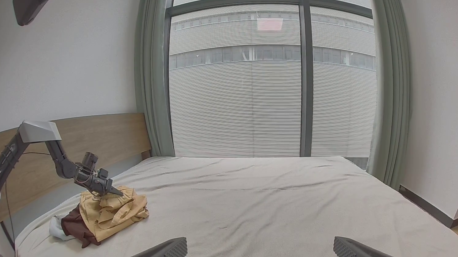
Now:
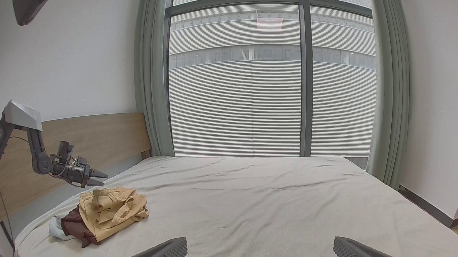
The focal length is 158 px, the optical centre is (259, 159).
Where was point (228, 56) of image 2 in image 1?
[229, 57]
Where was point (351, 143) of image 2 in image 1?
[351, 143]
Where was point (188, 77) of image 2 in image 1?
[189, 77]
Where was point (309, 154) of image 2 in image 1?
[310, 154]
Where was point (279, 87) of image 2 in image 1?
[280, 87]
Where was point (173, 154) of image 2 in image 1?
[173, 154]
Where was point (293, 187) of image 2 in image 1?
[294, 188]
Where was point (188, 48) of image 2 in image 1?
[188, 48]
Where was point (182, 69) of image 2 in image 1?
[183, 69]
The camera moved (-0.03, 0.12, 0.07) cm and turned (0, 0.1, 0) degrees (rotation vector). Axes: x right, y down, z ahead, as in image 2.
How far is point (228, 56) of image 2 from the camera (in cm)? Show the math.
Same point in image 1: (229, 57)
Lens distortion: too large to triangulate
Estimated depth ~ 138.9 cm
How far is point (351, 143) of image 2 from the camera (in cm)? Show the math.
Same point in image 1: (351, 143)
Lens distortion: too large to triangulate
Estimated depth ~ 147.2 cm
